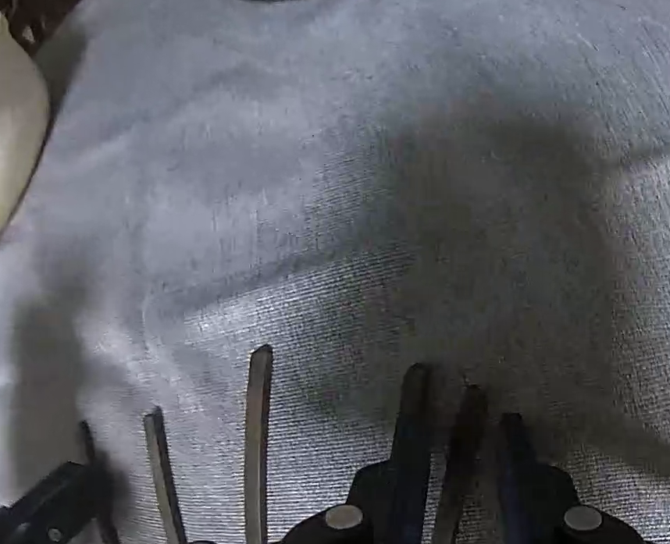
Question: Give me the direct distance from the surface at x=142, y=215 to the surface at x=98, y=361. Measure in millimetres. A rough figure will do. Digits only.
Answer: 65

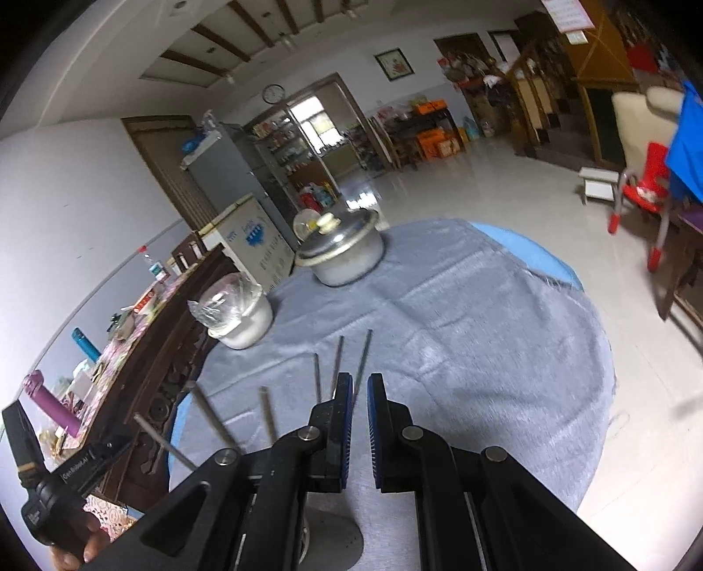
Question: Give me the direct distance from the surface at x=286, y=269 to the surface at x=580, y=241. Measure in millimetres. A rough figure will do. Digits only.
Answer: 2389

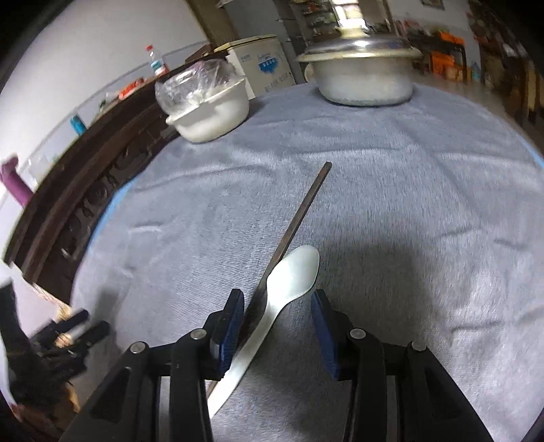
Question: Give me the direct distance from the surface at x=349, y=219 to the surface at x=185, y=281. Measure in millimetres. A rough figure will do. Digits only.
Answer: 150

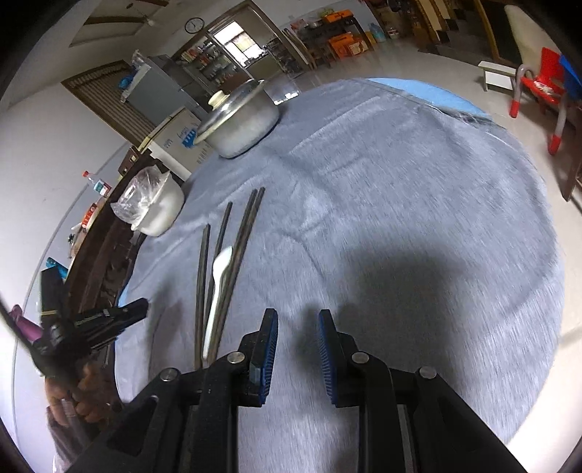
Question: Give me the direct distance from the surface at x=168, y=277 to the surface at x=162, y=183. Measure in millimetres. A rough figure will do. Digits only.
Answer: 256

